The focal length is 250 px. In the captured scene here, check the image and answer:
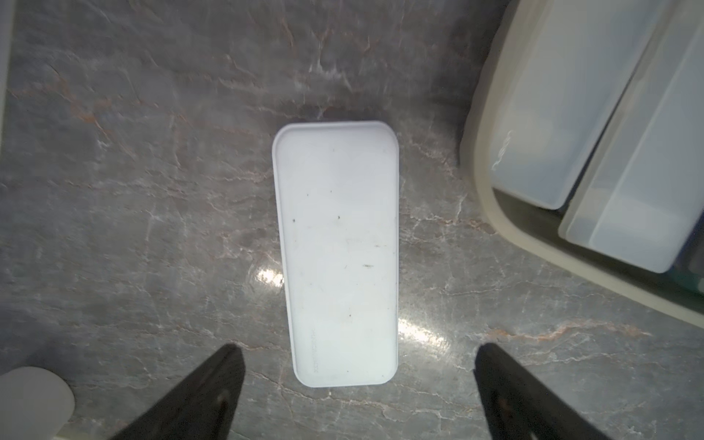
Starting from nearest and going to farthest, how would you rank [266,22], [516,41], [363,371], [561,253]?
[516,41]
[561,253]
[266,22]
[363,371]

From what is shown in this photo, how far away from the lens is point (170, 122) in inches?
7.56

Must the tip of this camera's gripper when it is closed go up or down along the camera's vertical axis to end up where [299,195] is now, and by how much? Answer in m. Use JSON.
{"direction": "up", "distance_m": 0.065}

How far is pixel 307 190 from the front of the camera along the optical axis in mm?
177

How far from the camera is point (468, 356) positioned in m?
0.248

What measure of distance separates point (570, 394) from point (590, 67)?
298 millimetres

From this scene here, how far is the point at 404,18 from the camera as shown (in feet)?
0.602

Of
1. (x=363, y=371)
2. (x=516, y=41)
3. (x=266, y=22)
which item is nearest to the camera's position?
(x=516, y=41)

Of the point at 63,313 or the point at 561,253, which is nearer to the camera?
the point at 561,253

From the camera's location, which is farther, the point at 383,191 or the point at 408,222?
the point at 408,222

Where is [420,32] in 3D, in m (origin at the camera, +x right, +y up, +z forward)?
(0.049, 0.130, 0.186)

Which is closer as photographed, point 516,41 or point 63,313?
point 516,41

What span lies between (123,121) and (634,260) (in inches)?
15.28

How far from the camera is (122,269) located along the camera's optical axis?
0.706 feet

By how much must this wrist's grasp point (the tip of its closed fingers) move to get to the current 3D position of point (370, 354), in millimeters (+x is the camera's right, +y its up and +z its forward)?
(14, -57, 112)

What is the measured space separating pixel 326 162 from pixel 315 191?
2.1cm

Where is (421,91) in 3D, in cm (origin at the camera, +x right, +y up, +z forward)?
(5.3, 9.3, 19.5)

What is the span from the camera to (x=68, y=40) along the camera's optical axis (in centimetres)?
17.8

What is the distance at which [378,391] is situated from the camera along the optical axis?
9.94 inches

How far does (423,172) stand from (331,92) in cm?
9.5

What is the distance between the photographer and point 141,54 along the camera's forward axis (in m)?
0.182

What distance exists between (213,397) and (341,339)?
0.136 metres

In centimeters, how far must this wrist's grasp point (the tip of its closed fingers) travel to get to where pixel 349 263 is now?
9.5

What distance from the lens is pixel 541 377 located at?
0.257m

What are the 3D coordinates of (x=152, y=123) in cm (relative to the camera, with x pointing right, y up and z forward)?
(-15.7, 6.8, 19.2)

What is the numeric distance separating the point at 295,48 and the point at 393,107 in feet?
0.279

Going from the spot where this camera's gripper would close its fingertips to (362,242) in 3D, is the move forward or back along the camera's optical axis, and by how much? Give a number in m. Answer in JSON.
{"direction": "forward", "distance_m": 0.091}
